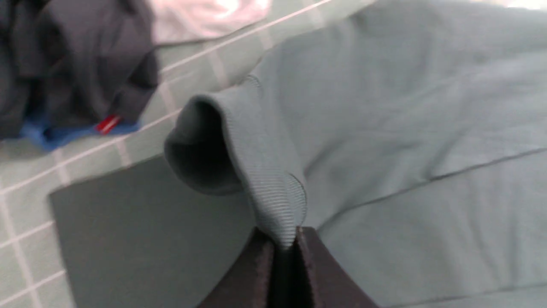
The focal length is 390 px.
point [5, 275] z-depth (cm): 29.7
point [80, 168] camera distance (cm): 31.6
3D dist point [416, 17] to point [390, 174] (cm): 14.2
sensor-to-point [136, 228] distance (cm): 30.0
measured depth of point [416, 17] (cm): 34.1
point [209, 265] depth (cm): 30.1
